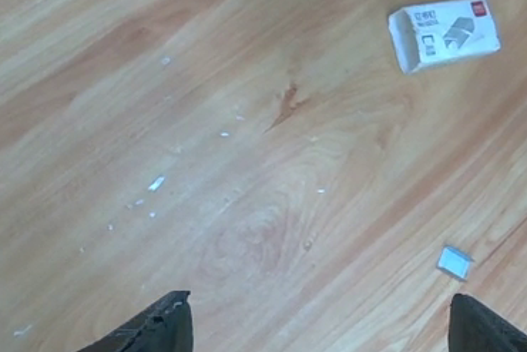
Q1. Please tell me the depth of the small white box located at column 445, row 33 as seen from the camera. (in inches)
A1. About 12.4 inches from the camera.

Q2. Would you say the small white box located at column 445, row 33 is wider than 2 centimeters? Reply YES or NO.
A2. YES

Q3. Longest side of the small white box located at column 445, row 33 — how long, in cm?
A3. Roughly 5.6 centimeters at its longest.

